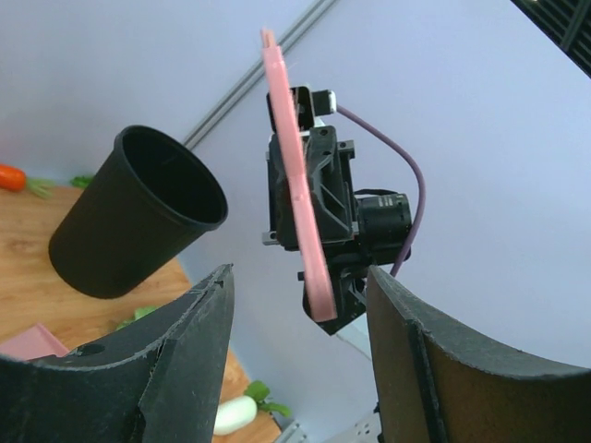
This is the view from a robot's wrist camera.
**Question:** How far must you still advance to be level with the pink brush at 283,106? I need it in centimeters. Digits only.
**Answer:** 9.4

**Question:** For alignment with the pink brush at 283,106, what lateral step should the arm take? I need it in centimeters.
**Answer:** 0.9 to the left

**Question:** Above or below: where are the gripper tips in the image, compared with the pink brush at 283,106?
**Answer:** below

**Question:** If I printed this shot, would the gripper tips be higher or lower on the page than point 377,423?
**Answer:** higher

